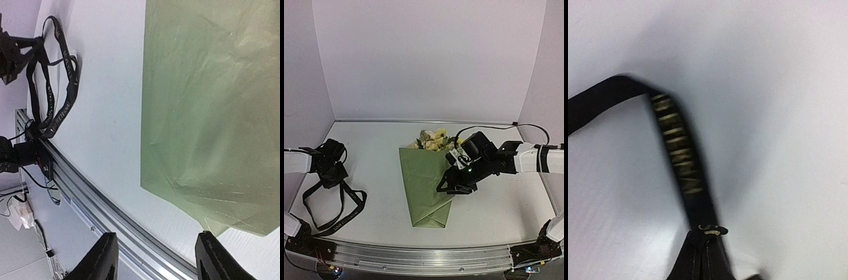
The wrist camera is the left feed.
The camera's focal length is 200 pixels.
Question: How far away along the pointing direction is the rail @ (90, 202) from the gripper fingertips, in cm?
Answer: Looks like 19.8 cm.

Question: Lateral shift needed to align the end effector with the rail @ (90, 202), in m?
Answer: 0.123 m to the left.

